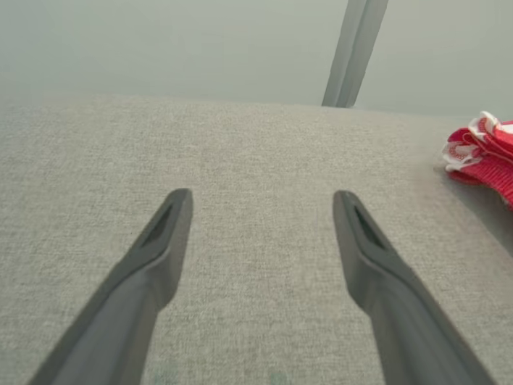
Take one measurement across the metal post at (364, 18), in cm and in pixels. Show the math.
Actual span ≈ 7.2 cm
Opposite edges: (344, 13), (381, 23)
Span in pixels = sqrt((381 - 344)^2 + (23 - 13)^2) = 38 px
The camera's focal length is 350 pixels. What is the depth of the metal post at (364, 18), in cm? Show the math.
Depth = focal length * actual span / span in pixels = 350 * 7.2 / 38 = 66.3 cm
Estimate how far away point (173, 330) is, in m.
0.161
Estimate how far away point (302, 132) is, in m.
0.330
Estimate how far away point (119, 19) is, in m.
0.589
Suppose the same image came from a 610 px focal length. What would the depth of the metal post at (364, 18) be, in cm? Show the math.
Depth = focal length * actual span / span in pixels = 610 * 7.2 / 38 = 115.6 cm
